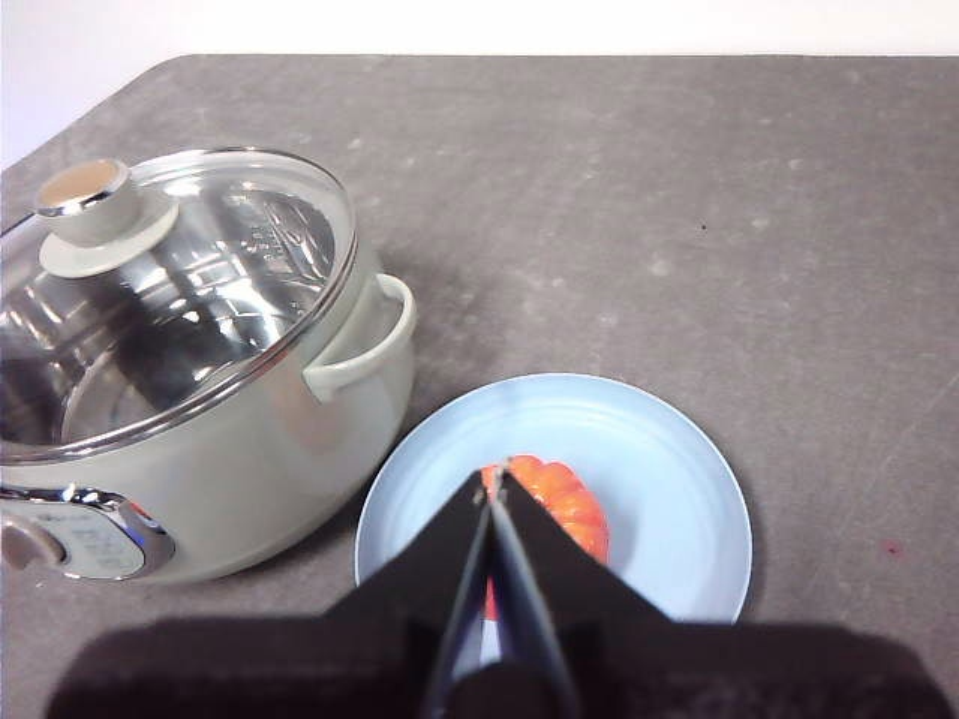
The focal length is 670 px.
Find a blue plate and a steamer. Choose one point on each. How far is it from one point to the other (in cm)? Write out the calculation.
Blue plate: pixel (661, 478), depth ~ 37.5 cm
Steamer: pixel (285, 433), depth ~ 31.9 cm
Offset in the image plane ~ 19.4 cm
Depth offset = 37.5 - 31.9 = 5.6 cm
Distance = sqrt(offset in the image plane**2 + depth offset**2) = sqrt(19.4**2 + 5.6**2) = 20.2 cm
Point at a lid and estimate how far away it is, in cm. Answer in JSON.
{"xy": [180, 294], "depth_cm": 44.3}
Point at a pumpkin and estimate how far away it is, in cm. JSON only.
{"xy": [559, 501], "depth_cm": 31.8}
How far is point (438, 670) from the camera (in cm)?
7.4
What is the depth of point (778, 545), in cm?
34.4
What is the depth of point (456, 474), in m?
0.40
